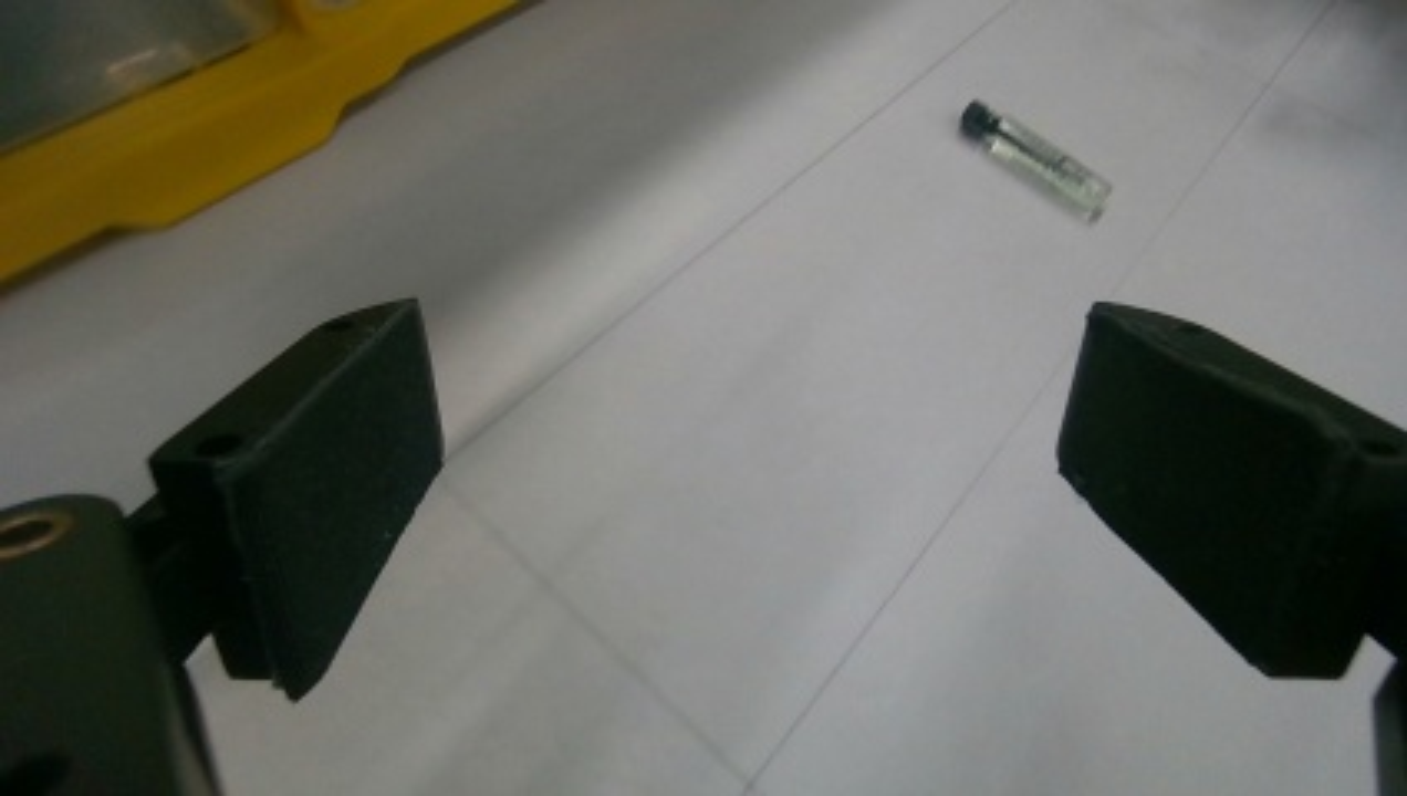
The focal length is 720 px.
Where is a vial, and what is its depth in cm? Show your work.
Pixel: (1036, 160)
Edge pixels: (968, 111), (1103, 206)
Span in the image = √((1103 - 968)² + (206 - 111)²) = 165 px
Physical span ≈ 5.2 cm
Depth = focal length · physical span / span in the image = 720 · 5.2 / 165 = 22.7 cm
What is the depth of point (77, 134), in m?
0.166
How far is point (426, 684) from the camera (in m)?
0.137
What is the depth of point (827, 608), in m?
0.153
